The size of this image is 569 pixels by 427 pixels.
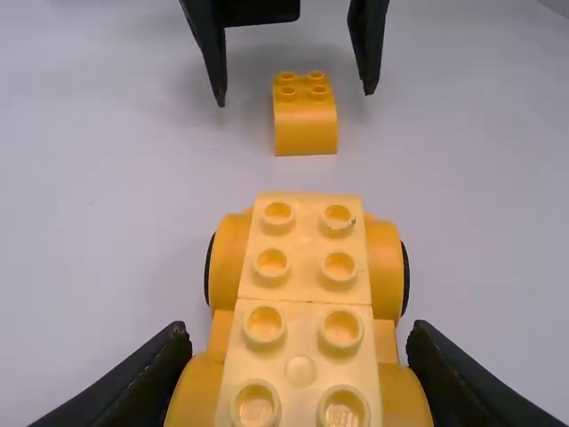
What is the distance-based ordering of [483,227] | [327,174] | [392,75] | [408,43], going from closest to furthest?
[483,227]
[327,174]
[392,75]
[408,43]

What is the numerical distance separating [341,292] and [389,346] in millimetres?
16

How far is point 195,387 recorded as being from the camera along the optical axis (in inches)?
2.82

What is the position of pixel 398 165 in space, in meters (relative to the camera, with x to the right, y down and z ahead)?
(0.054, -0.026, 0.176)

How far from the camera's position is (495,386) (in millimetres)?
63

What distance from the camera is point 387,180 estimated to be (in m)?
0.17

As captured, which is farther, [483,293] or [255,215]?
[483,293]

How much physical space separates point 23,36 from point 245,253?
0.33 m

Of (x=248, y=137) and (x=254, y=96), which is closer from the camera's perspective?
(x=248, y=137)

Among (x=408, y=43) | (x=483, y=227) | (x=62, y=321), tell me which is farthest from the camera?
(x=408, y=43)

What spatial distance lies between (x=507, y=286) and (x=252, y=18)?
0.21 meters

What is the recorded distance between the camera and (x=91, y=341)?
113 millimetres

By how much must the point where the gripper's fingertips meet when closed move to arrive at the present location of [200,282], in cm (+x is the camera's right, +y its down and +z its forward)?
(-3.4, -1.0, 3.4)

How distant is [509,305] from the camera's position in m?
0.12

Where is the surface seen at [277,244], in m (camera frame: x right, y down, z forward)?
(-0.004, 0.007, 0.090)

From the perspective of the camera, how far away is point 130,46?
0.27m

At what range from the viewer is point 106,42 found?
0.28 meters

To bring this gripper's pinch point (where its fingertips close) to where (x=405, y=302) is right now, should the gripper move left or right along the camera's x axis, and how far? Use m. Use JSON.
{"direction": "right", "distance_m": 0.034}

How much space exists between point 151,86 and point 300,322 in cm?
21.0

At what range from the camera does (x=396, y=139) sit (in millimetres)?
191

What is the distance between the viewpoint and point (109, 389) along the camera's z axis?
62 mm

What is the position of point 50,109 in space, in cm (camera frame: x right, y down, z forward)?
(-14.7, -6.5, 20.9)

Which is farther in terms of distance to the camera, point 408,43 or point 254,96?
point 408,43

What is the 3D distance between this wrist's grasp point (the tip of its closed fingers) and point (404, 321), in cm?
4.5

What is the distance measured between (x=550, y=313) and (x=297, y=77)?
161mm

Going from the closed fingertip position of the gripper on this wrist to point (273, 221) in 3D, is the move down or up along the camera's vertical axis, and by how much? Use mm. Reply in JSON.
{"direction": "up", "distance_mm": 33}
